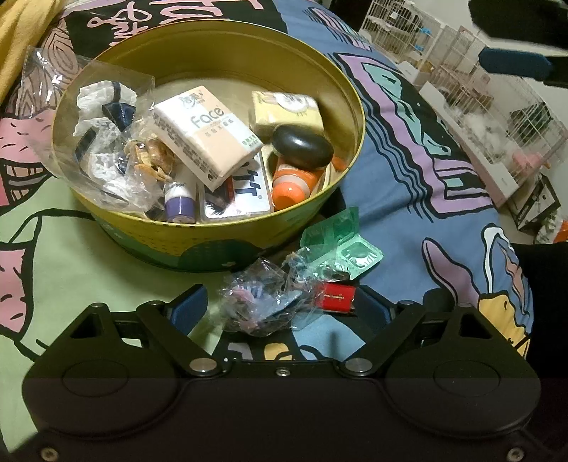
closer one? the point at [381, 169] / the round tin located at [213, 245]
=> The round tin located at [213, 245]
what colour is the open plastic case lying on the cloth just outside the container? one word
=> green
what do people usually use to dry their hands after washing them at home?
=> a towel
What is the direct line distance between the round tin located at [213, 245] and the point at [400, 165], in cm?
=> 24.5 cm
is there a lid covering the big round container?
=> no, it's open
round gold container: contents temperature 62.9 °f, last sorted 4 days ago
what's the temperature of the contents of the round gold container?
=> 62.9 °f
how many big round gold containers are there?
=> just one
Which one is more distant from the lens: the spot located at [408, 199] or the point at [282, 237]?
=> The spot located at [408, 199]
